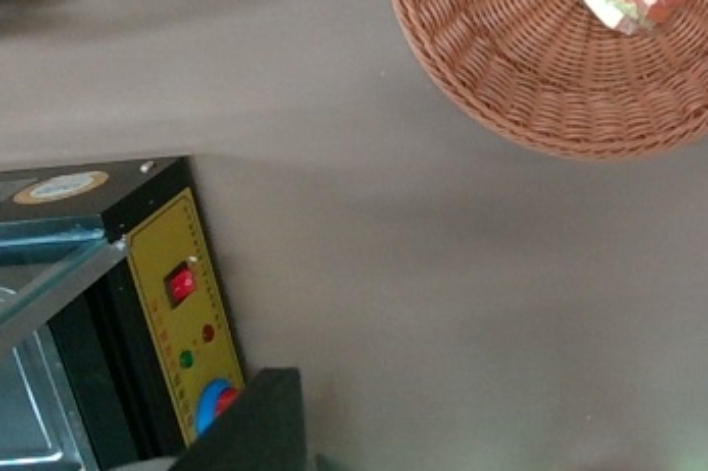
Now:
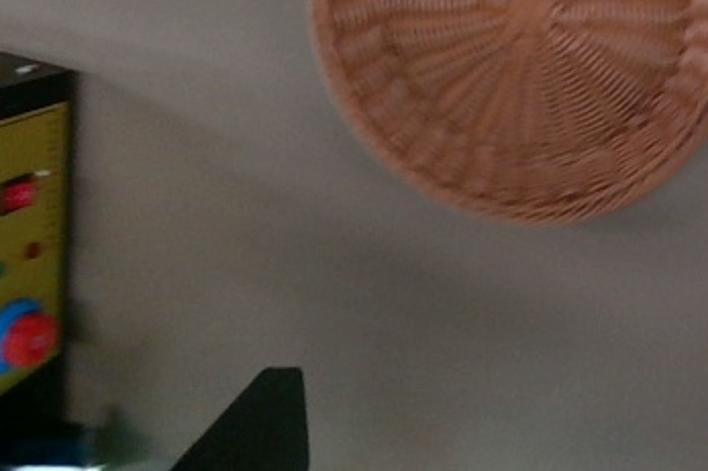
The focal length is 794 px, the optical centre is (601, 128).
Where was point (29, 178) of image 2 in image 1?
[185, 265]
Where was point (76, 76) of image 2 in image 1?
[190, 160]
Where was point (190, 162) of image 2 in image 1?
[320, 205]
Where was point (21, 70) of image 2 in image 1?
[143, 168]
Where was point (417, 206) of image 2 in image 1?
[546, 175]
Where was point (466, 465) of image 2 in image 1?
[664, 401]
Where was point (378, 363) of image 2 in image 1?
[554, 334]
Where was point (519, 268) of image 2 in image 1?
[659, 200]
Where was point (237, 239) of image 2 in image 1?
[387, 263]
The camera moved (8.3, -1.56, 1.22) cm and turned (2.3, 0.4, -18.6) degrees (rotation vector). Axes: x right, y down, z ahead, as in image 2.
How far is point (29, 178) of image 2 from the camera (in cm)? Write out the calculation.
In image 1: (185, 265)
Lens distortion: small
Without the rotation = (185, 265) rotated by (-2.3, -0.4, 18.6) degrees = (149, 156)
Shift in x = 149 - 29 = 120 px
Pixels from centre = 149 - 601 = -452 px
Depth = (focal length * move right - pixels from centre * move ahead) / shift = (794 * 8.3 - (-452) * 1.22) / 120 = (6590.2 - (-551.44)) / 120 = 7141.64 / 120 = 59.5 cm
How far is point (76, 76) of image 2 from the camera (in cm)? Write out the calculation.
In image 1: (190, 160)
Lens distortion: small
Without the rotation = (190, 160) rotated by (-2.3, -0.4, 18.6) degrees = (190, 57)
Shift in x = 190 - 76 = 114 px
Pixels from centre = 190 - 601 = -411 px
Depth = (focal length * move right - pixels from centre * move ahead) / shift = (794 * 8.3 - (-411) * 1.22) / 114 = (6590.2 - (-501.42)) / 114 = 7091.62 / 114 = 62.2 cm
